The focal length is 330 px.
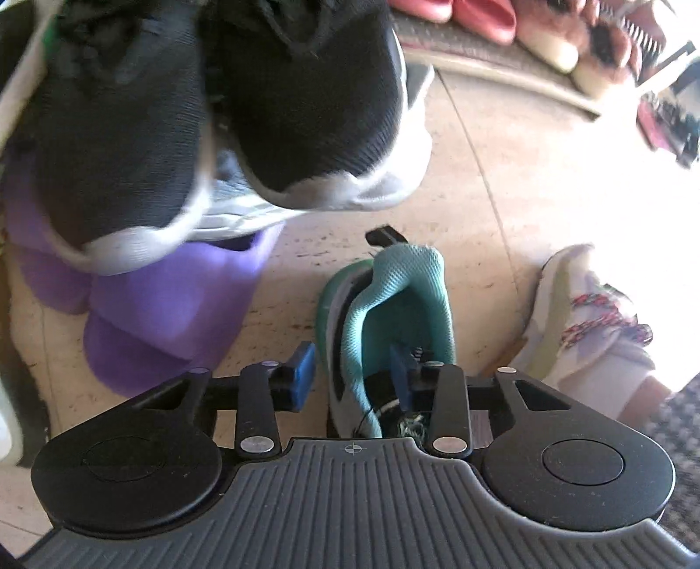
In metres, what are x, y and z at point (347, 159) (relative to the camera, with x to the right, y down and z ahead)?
(-0.003, -0.042, 0.114)

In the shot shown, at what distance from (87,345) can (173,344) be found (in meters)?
0.084

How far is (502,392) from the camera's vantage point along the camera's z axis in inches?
3.15

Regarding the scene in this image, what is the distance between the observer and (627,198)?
1.334 feet

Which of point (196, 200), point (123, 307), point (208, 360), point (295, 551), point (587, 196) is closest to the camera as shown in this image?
point (295, 551)

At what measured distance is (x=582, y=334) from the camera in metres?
0.210

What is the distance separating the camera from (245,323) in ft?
0.746

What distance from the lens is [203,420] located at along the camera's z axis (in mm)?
73

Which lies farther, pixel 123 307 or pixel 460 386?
pixel 123 307

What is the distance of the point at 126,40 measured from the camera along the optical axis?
2.89 inches

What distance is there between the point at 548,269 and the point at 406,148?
223 mm

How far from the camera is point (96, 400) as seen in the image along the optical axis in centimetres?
18.2

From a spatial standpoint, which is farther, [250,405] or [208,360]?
[208,360]

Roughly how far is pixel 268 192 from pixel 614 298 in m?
0.272

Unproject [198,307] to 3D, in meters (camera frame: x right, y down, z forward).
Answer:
(-0.088, 0.018, 0.170)

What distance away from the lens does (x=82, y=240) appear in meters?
0.075

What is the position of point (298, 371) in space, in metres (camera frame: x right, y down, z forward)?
(-0.019, 0.031, 0.103)

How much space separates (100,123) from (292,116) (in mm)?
71

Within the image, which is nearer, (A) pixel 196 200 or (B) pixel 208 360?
(A) pixel 196 200

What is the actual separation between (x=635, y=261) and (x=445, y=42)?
420 millimetres

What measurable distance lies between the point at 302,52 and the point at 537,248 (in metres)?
0.304

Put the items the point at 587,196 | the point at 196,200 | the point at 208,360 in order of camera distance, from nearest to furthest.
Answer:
the point at 196,200
the point at 208,360
the point at 587,196

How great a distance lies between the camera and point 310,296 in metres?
0.244
